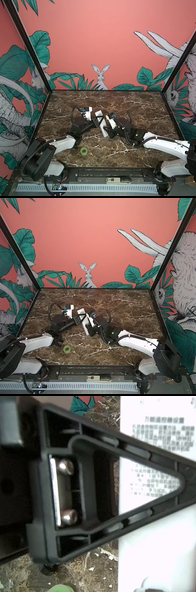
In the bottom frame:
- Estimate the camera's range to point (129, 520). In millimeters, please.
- 87 millimetres.
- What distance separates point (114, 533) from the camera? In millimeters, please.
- 86 millimetres.
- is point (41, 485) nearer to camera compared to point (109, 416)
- Yes.
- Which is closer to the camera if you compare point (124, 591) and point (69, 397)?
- Point (124, 591).
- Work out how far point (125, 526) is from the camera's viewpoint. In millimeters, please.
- 87 millimetres.
